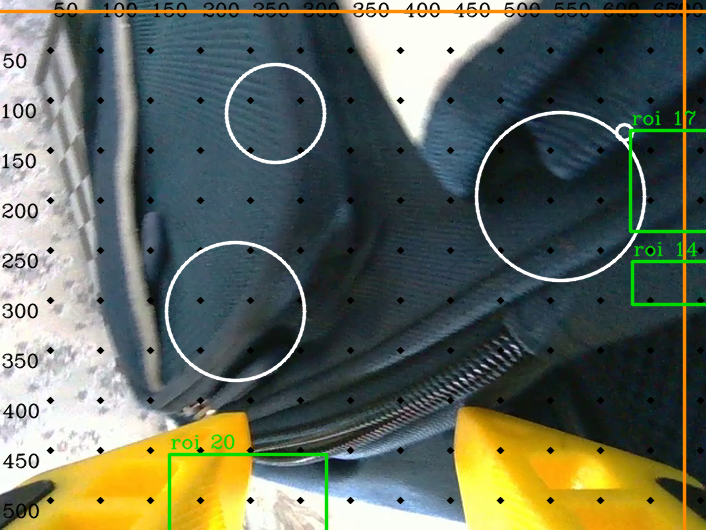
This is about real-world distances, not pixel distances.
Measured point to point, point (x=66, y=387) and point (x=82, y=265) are 0.156 m apart.
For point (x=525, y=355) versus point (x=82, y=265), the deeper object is point (x=82, y=265).
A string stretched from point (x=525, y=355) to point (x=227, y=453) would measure 0.056 m.
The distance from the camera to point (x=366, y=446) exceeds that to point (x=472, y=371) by 0.020 m.
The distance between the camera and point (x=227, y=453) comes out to 0.079 m.
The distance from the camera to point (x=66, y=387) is 0.565 m.
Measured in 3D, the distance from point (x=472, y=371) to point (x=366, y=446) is 0.036 m.
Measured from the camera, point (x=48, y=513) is 0.058 m away.
